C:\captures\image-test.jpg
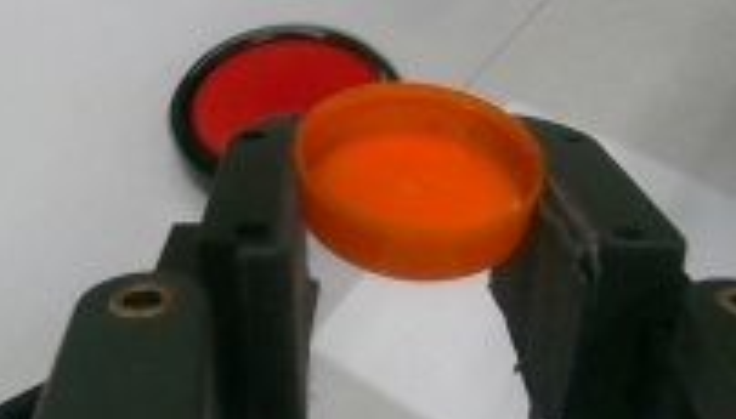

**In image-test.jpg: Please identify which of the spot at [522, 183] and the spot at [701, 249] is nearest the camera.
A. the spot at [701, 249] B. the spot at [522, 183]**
B

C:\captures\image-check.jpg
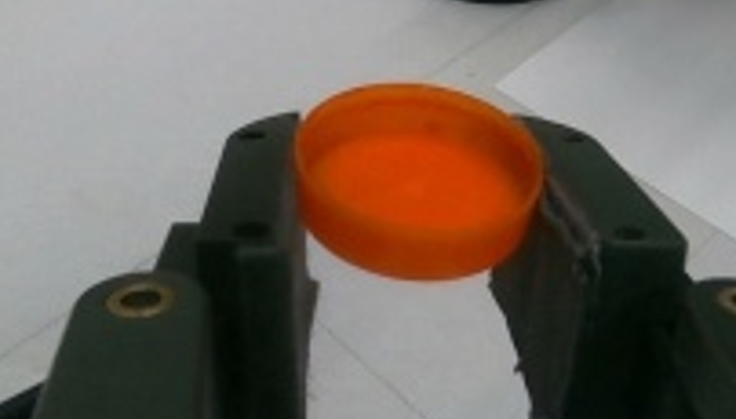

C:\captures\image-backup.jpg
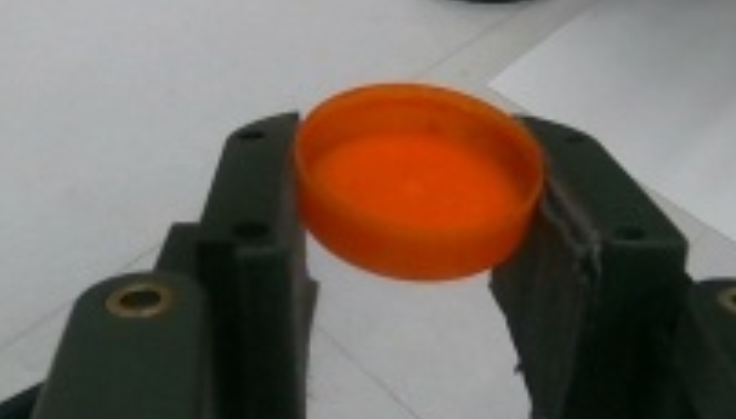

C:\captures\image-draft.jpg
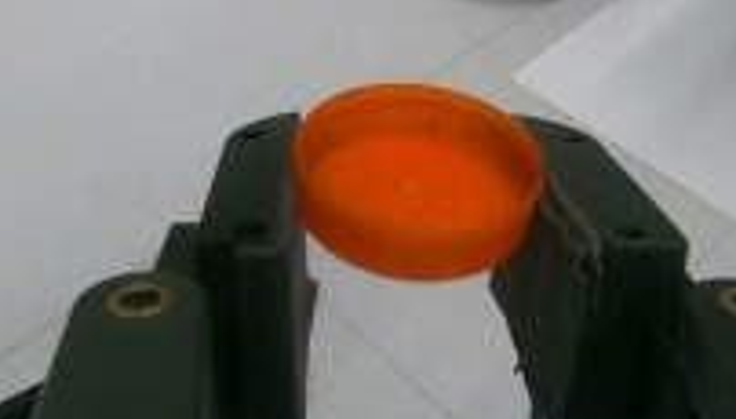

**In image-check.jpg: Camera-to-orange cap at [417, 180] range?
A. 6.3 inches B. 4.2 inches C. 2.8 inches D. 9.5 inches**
B

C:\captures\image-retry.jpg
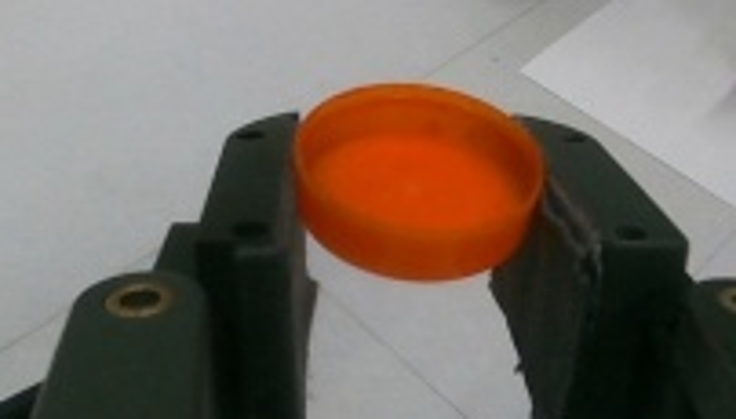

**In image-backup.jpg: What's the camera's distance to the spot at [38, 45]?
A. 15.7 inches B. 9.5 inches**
B

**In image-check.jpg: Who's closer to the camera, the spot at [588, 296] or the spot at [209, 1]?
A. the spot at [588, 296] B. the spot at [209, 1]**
A

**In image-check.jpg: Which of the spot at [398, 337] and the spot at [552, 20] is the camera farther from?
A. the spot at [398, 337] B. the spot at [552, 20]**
B

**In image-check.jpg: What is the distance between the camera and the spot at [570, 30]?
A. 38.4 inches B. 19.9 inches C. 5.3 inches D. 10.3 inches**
D

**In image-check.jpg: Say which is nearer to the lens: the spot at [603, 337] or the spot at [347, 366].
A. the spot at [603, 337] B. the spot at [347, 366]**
A

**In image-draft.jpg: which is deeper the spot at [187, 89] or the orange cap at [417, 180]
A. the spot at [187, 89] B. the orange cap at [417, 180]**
A

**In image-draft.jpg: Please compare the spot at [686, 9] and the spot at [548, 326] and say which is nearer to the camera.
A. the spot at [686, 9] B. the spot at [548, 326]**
B

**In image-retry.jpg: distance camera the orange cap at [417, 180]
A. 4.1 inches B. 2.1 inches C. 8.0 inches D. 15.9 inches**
A

